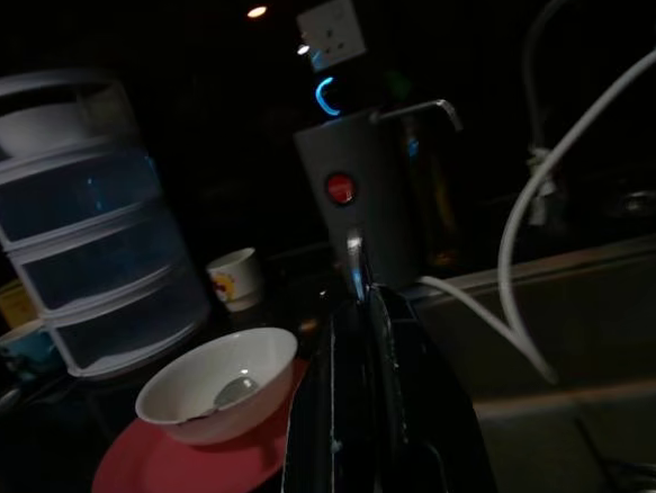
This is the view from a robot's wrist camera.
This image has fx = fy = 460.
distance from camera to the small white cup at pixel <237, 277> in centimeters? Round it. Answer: 73 centimeters
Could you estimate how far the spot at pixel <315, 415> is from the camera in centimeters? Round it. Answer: 7 centimeters
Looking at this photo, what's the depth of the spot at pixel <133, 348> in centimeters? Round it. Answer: 68 centimeters
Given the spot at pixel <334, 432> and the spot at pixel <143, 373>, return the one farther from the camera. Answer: The spot at pixel <143, 373>
